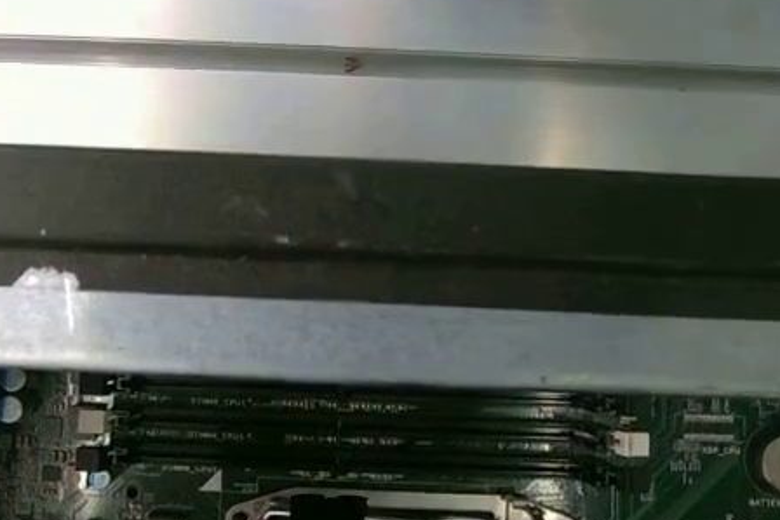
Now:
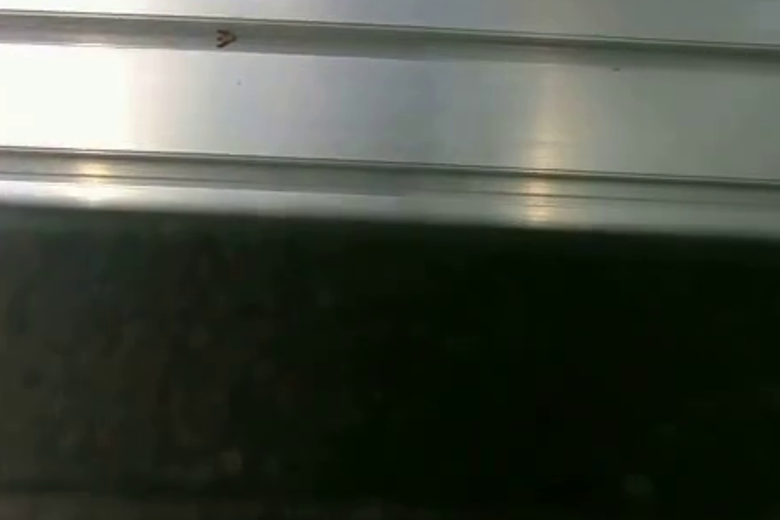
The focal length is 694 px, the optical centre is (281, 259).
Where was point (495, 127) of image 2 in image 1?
[583, 141]
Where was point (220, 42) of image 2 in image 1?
[348, 68]
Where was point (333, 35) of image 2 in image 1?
[444, 63]
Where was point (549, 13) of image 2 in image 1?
[628, 44]
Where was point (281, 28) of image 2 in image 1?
[400, 57]
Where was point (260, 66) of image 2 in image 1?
[383, 89]
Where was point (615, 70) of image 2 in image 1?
[684, 93]
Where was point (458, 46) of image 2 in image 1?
[551, 72]
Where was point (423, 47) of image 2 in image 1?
[522, 73]
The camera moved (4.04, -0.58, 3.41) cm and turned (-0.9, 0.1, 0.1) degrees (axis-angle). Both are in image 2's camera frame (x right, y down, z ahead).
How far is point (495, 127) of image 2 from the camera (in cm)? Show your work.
Same point in image 1: (583, 141)
Lens distortion: small
Without the rotation = (583, 141) rotated by (0.9, -0.1, -0.1) degrees = (582, 129)
Parallax in x = 582 − 495 = 87 px
Pixels from centre = 582 − 281 = 301 px
Depth = (focal length × move right − pixels from centre × move ahead) / parallax = (694 × 4.04 − 301 × 3.41) / 87 = (2803.76 − 1026.41) / 87 = 1777.35 / 87 = 20.4 cm
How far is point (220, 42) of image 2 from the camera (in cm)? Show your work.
Same point in image 1: (348, 68)
Lens distortion: small
Without the rotation = (348, 68) rotated by (0.9, -0.1, -0.1) degrees = (347, 56)
Parallax in x = 347 − 220 = 127 px
Pixels from centre = 347 − 281 = 66 px
Depth = (focal length × move right − pixels from centre × move ahead) / parallax = (694 × 4.04 − 66 × 3.41) / 127 = (2803.76 − 225.06) / 127 = 2578.7 / 127 = 20.3 cm
